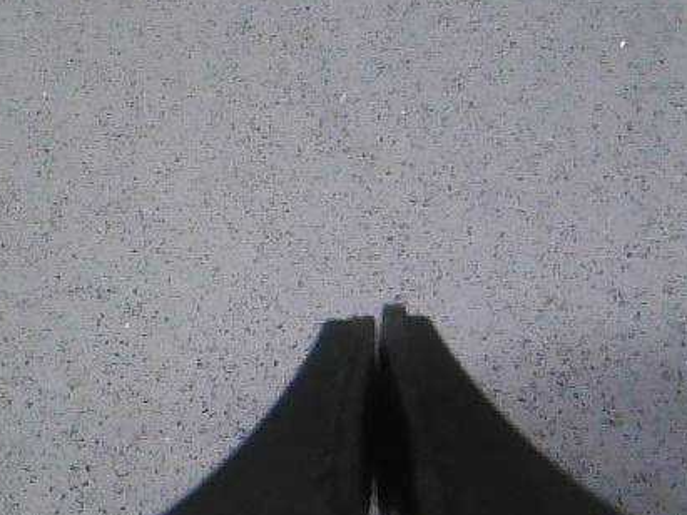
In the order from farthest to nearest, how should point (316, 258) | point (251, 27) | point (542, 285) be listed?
point (251, 27)
point (316, 258)
point (542, 285)

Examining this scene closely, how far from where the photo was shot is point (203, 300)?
408 mm

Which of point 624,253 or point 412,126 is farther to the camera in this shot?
point 412,126

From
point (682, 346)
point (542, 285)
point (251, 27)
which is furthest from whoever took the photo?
point (251, 27)

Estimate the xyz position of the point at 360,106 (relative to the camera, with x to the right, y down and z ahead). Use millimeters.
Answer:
(9, -79, 425)

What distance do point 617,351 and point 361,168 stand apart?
151 mm

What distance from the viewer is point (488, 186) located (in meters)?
0.385

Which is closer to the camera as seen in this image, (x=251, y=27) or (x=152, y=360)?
(x=152, y=360)

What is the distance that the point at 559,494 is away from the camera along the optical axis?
7.5 centimetres

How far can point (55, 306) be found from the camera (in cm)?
43.3

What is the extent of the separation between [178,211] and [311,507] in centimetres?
37.2

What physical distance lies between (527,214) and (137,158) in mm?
217

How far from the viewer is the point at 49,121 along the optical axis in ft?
1.593

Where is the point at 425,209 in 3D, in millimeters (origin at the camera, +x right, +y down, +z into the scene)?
(39, -23, 391)

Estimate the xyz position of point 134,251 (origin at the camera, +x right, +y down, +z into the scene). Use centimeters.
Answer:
(-10.8, -0.3, 43.2)

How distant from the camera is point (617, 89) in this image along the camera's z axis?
0.384 meters

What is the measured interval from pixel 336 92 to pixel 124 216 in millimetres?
131

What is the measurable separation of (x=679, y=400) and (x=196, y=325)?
0.718 ft

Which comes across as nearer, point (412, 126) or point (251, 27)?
point (412, 126)

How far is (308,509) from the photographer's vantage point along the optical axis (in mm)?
73

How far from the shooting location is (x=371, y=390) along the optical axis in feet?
0.359

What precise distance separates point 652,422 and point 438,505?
279 mm

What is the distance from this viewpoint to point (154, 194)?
44.2 centimetres
